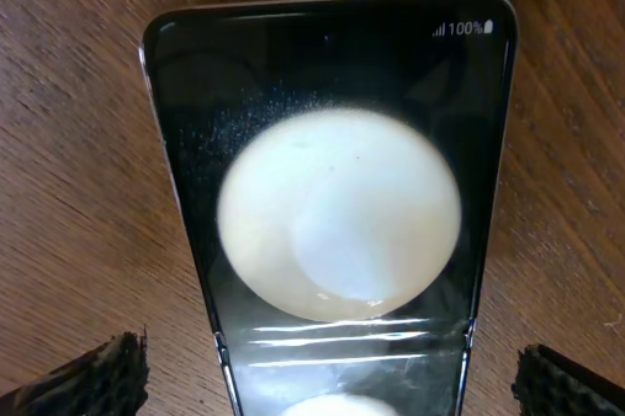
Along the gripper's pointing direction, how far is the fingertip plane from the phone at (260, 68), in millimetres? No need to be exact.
Looks like 13 mm.

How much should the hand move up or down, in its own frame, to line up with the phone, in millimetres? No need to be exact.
Move 65 mm up.

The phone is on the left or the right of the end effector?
Easy: left.

